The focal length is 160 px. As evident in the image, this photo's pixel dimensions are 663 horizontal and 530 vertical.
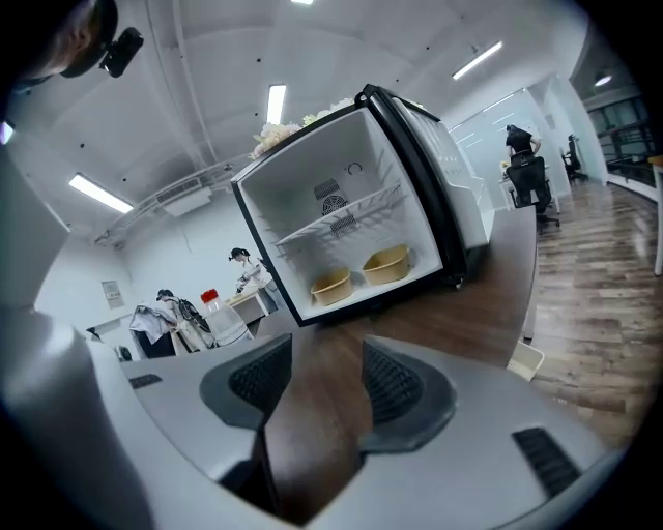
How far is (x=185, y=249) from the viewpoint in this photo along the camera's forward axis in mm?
2778

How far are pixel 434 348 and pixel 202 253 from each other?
13.190 feet

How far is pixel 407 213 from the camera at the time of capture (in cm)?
37.4

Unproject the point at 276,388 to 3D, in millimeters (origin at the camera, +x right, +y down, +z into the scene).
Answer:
(-30, 72, 71)

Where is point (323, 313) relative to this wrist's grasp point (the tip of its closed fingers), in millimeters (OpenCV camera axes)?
(-8, 84, 292)

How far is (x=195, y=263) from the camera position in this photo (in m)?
2.84

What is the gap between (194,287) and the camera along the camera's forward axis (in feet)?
9.20

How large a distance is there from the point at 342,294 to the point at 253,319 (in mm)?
3465

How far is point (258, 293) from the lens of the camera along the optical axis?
264.3 cm

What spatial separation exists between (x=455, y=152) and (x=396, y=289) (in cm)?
52.7

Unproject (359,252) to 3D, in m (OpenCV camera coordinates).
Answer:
(0.111, -0.033, 0.557)

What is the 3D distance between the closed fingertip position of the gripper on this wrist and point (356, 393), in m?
0.17

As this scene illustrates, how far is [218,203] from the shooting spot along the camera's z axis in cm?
301.8

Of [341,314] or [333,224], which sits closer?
[341,314]

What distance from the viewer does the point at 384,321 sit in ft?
1.07

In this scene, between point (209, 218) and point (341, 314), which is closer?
point (341, 314)

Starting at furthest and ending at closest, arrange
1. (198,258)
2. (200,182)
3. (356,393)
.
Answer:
(198,258) > (200,182) > (356,393)

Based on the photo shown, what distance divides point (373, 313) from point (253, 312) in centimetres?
344.4

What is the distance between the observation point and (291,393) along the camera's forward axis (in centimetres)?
22.9

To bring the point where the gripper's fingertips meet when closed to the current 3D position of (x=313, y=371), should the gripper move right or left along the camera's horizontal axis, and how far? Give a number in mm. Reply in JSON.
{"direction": "left", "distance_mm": 24}

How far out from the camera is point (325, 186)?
0.53 meters

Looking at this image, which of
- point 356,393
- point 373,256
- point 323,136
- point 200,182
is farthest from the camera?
point 200,182

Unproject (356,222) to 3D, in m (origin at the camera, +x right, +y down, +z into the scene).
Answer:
(0.097, -0.139, 0.540)

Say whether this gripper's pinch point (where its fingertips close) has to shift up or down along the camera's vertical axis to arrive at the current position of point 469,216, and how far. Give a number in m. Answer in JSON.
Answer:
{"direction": "up", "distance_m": 0.143}

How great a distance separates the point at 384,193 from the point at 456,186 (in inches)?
6.79

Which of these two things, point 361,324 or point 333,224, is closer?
point 361,324

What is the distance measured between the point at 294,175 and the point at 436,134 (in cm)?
46.7
